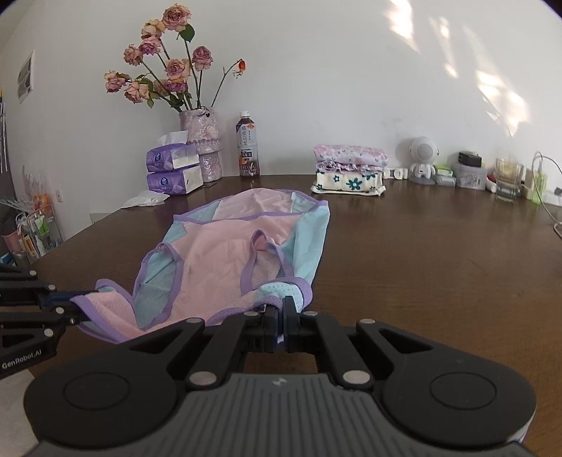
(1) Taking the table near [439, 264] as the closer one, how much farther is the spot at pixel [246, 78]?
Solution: approximately 435 mm
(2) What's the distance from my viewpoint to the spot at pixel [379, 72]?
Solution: approximately 623 mm
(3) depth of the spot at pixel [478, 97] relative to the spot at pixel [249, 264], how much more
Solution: approximately 219 mm
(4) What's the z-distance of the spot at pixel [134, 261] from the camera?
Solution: approximately 365 mm
